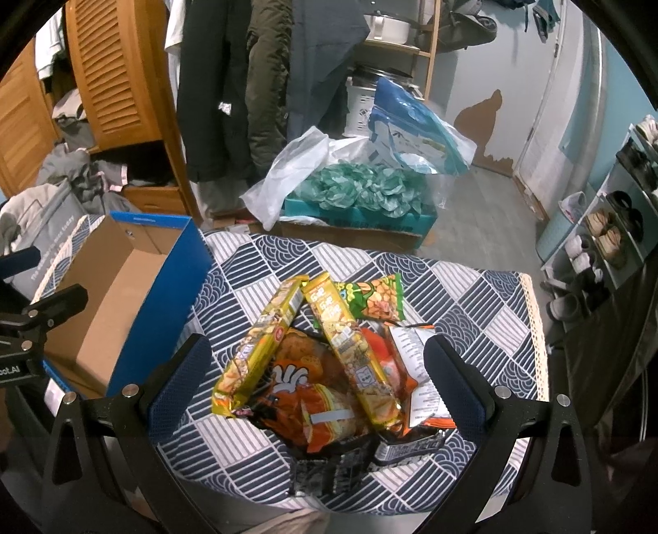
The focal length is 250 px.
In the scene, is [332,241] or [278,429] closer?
[278,429]

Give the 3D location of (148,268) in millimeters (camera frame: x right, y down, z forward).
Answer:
(-329, 5, 412)

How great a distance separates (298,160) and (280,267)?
26.1 centimetres

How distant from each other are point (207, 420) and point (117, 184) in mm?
1046

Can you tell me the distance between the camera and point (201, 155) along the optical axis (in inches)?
21.83

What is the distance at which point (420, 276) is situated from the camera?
402 millimetres

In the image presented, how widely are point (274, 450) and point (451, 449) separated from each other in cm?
24.0

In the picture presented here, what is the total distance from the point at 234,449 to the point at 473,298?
17.27 inches

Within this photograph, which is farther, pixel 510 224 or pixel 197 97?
pixel 510 224

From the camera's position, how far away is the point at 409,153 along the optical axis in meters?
0.416

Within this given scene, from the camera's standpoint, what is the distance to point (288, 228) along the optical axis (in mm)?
568

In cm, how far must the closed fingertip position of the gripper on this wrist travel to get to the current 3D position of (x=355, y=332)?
17.1

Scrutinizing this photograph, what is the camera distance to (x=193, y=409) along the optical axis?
10.43 inches

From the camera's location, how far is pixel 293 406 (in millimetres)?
230

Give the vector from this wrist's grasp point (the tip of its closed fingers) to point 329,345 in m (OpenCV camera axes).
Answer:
(0.012, 0.062, 0.174)

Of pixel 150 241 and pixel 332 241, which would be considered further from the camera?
pixel 332 241

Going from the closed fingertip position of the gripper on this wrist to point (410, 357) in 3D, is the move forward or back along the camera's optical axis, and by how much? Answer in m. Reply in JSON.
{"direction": "forward", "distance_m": 0.124}

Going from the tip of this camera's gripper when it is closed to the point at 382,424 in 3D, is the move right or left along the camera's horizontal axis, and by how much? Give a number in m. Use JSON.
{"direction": "right", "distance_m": 0.069}

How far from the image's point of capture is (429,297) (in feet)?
1.278

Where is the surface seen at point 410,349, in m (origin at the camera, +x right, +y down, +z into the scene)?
(0.103, 0.093, 0.260)

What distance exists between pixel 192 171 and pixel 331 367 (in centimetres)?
59.4

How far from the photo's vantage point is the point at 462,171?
1.183 feet

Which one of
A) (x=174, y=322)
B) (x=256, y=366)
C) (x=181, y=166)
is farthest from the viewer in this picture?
(x=181, y=166)

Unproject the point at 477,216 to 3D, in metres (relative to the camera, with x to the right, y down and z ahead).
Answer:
(0.799, -0.250, 1.081)

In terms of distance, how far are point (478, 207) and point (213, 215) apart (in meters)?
1.254

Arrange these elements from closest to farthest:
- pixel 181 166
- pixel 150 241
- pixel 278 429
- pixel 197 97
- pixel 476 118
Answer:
pixel 278 429, pixel 150 241, pixel 197 97, pixel 181 166, pixel 476 118

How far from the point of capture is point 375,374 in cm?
26.2
